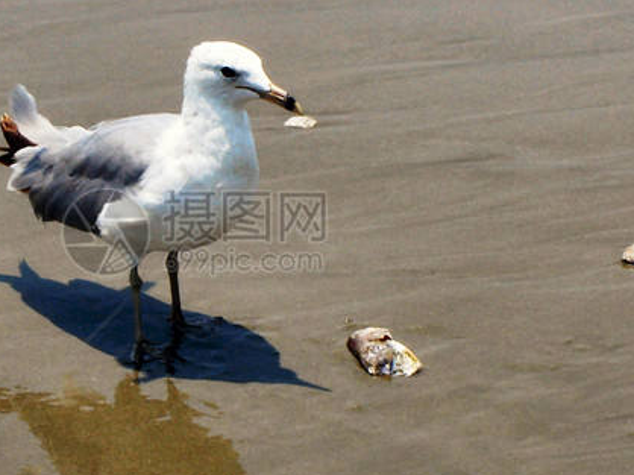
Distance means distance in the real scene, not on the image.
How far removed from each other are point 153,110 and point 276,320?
6.03ft

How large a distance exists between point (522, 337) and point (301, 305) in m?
0.88

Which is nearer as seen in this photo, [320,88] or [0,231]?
[0,231]

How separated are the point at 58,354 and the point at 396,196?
1742 millimetres

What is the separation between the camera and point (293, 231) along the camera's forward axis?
5792 millimetres

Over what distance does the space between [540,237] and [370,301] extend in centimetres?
84

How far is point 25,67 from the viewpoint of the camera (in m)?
7.05

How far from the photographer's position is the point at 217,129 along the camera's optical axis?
4.80 m

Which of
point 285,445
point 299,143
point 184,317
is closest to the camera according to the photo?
point 285,445

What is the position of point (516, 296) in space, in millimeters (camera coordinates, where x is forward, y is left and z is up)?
(5235, -760, -227)

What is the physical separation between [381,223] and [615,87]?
69.7 inches

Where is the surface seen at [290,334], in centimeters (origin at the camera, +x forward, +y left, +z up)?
(511, 10, -37)

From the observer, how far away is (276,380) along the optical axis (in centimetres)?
482

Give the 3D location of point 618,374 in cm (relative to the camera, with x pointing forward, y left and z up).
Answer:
(474, -103, -47)

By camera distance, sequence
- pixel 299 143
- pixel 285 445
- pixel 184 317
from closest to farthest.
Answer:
pixel 285 445 < pixel 184 317 < pixel 299 143

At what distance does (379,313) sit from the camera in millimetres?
5192

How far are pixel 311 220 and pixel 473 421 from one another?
1.59 metres

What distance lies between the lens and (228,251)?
575 cm

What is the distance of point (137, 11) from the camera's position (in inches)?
299

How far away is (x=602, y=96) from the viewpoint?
6781mm

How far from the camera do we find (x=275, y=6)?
25.3ft

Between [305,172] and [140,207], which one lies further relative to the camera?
[305,172]
